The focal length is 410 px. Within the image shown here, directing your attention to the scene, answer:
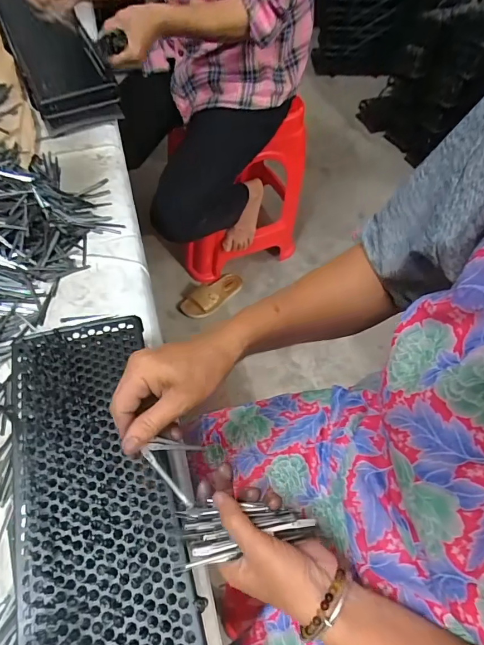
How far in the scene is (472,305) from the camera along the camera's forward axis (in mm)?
288

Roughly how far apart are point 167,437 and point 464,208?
273 millimetres

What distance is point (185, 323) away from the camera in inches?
51.29

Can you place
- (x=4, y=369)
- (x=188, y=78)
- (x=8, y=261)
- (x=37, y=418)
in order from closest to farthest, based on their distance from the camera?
(x=37, y=418)
(x=4, y=369)
(x=8, y=261)
(x=188, y=78)

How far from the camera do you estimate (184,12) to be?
78.7 centimetres

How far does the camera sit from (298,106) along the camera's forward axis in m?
1.192

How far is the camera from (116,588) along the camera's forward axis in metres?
0.294

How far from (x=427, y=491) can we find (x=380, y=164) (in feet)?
6.510

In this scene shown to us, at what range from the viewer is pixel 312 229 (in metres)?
1.637

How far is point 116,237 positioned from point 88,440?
1.189 feet

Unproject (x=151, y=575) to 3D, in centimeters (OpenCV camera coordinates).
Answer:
(-7.5, 20.8, 30.4)

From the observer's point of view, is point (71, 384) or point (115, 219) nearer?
point (71, 384)

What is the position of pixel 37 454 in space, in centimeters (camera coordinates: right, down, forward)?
(-19.4, 12.5, 34.9)

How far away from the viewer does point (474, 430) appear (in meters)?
0.271

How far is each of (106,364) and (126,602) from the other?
22.8cm

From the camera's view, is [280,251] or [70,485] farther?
[280,251]

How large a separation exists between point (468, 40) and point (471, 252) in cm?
162.9

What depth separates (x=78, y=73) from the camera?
108.7cm

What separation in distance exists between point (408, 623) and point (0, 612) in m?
0.350

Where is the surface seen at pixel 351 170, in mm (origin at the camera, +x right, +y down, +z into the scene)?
(467, -652, 1981)

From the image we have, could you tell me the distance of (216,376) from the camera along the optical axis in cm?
33.0

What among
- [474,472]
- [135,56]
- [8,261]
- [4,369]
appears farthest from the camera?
[135,56]
